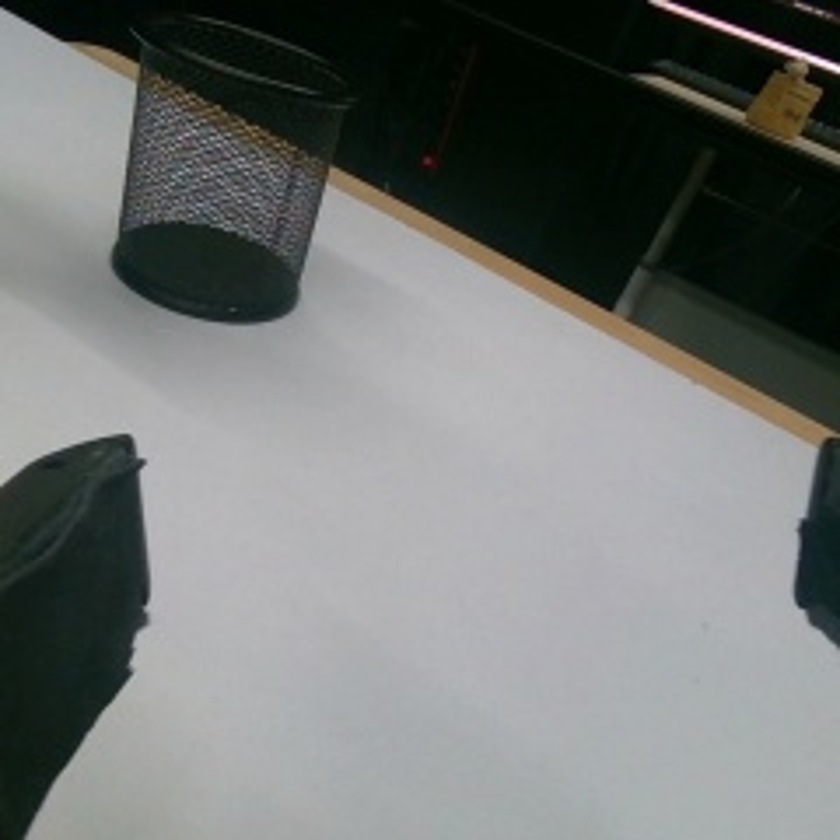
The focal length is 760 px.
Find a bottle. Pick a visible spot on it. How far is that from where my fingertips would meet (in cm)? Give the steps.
Where the fingertips would meet: pixel (464, 463), depth ~ 11.2 cm
Bottle: pixel (789, 96), depth ~ 112.8 cm
Ahead = object depth - fingertip depth = 112.8 - 11.2 = 101.6 cm
Right of the fingertips ~ 56.5 cm
Down from the fingertips ~ -48.8 cm
Total distance = sqrt(ahead**2 + right**2 + down**2) = sqrt(101.6**2 + 56.5**2 + (-48.8)**2) = 126.1 cm
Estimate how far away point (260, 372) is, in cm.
29.7
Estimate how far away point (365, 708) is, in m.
0.188
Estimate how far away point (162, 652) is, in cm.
18.2
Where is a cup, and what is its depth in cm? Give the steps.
Location: (243, 96)
Opposite edges: (131, 148), (321, 199)
Span in pixels = sqrt((321 - 131)**2 + (199 - 148)**2) = 197 px
True span ~ 7.5 cm
Depth = focal length * true span / span in pixels = 760 * 7.5 / 197 = 28.9 cm
